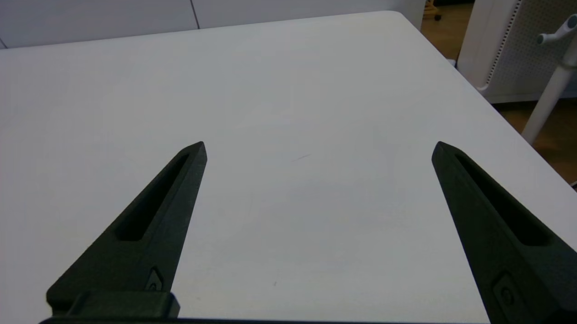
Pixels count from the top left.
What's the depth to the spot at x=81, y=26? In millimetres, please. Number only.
608

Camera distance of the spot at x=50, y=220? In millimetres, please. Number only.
319

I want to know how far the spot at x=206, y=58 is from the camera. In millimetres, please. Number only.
542

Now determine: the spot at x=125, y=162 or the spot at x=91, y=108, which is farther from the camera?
spot at x=91, y=108

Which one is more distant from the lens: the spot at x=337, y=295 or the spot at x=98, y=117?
spot at x=98, y=117

